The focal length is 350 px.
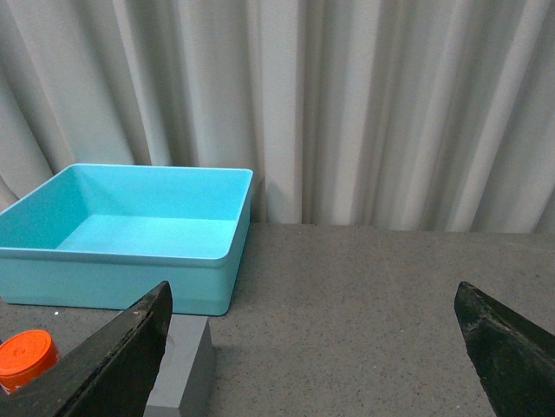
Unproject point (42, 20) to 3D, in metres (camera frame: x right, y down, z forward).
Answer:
(-0.318, -0.259, 0.461)

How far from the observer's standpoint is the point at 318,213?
0.652 m

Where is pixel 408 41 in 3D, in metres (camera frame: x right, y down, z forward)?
(0.191, -0.250, 0.500)

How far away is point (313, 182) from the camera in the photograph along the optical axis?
2.049ft

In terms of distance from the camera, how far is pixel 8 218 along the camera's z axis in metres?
0.460

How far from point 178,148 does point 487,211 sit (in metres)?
0.574

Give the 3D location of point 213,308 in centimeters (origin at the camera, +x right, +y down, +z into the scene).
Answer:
(-8.0, 11.9, 42.7)

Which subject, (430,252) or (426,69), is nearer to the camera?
(426,69)

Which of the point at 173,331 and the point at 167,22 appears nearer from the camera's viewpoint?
the point at 173,331

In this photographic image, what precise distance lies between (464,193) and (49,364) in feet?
2.028

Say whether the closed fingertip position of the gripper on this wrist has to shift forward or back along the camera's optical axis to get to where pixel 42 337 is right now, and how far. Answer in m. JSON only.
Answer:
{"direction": "forward", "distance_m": 0.185}

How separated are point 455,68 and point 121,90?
1.662 ft

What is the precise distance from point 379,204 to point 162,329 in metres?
0.603

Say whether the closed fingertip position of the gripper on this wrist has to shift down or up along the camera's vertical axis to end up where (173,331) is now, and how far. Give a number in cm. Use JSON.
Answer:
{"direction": "down", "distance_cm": 8.8}

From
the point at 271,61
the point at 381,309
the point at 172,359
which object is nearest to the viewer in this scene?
the point at 172,359

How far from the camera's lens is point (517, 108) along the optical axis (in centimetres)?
53.6

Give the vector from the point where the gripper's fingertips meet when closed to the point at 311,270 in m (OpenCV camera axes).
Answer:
(0.042, 0.063, 0.414)

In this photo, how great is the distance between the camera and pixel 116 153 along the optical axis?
0.582 metres

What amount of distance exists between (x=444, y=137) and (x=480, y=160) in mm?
71

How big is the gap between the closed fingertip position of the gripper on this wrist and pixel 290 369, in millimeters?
310

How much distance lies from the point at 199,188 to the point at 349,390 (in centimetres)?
39.2

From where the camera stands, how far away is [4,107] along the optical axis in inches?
20.96

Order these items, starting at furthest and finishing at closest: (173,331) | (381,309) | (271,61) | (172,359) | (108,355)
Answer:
(271,61) > (381,309) > (173,331) > (172,359) > (108,355)

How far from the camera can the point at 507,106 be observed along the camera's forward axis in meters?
0.510

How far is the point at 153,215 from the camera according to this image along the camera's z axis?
2.061 feet

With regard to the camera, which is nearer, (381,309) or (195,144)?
(381,309)

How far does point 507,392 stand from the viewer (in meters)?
0.079
